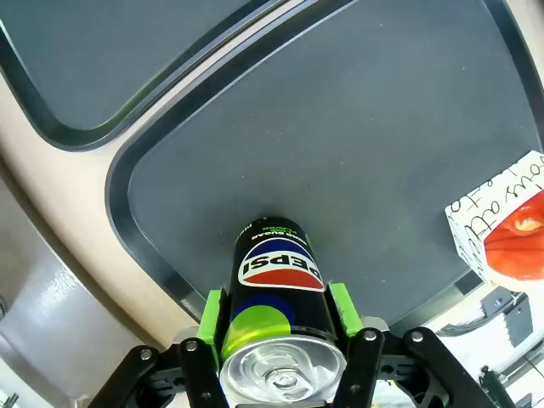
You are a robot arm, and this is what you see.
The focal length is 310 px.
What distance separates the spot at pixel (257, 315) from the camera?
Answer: 11.9 cm.
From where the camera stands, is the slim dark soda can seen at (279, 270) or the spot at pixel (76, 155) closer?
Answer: The slim dark soda can seen at (279, 270) is in front.
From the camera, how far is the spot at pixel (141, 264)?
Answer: Roughly 21.8 cm.
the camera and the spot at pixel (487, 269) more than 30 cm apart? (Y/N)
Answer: N
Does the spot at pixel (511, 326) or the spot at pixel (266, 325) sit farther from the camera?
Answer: The spot at pixel (511, 326), I'd say.
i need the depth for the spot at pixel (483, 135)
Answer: The spot at pixel (483, 135) sits about 19.1 cm away.
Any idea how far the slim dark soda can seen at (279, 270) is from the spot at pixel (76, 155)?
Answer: They're about 17.4 cm apart.
